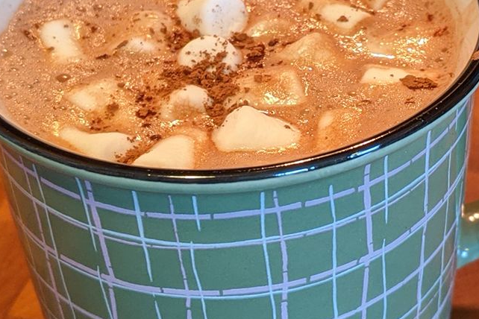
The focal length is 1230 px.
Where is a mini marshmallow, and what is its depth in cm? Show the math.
Location: (253, 132)
Opposite edges: (214, 130), (300, 133)
Apparent size = √((300 - 214)² + (133 - 130)²) = 86 px
True size ≈ 1.5 cm
Depth = focal length × true size / apparent size = 1230 × 1.5 / 86 = 21.5 cm
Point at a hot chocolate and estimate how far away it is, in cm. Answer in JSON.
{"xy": [225, 51], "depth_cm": 22.7}
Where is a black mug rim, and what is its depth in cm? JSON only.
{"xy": [242, 172], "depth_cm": 18.2}
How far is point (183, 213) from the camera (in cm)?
19.0
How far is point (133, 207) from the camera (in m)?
0.19
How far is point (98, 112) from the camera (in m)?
0.22
